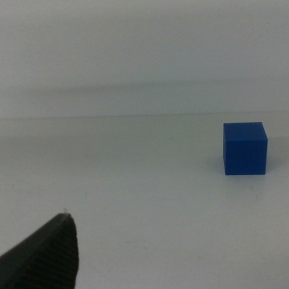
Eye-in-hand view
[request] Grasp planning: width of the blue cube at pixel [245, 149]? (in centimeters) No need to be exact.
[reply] approx. 5 centimeters
